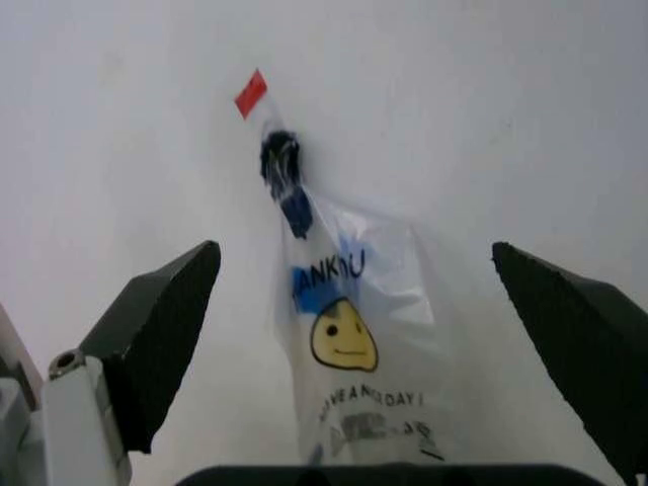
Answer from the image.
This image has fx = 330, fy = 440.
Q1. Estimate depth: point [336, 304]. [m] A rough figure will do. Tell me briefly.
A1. Measured from the camera, point [336, 304] is 0.47 meters away.

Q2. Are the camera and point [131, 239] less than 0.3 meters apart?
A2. no

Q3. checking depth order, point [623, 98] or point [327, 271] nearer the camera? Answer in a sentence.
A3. Comparing point [623, 98] with point [327, 271], the nearer to the camera is point [623, 98].

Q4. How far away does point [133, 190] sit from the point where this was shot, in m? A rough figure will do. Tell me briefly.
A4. The range from the camera to point [133, 190] is 0.56 meters.

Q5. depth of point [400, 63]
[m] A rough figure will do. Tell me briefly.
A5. The distance from the camera to point [400, 63] is 0.38 meters.

